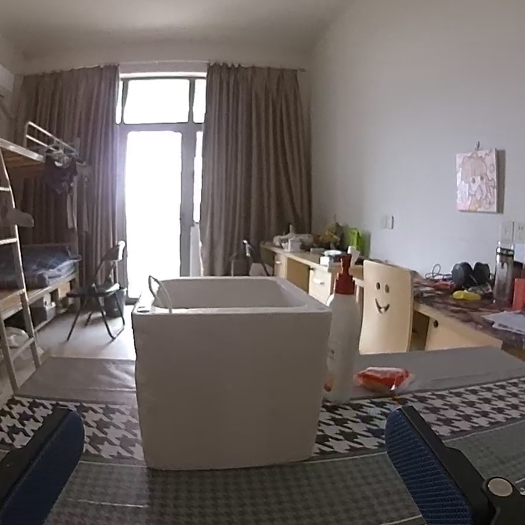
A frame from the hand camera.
Q: Compute the depth of the white foam box in camera coordinates. I need it in centimeters.
A: 29.9cm or so.
Q: Check whether the width of the white foam box is under 20cm. Write 1 for yes and 0 for no.
A: 1
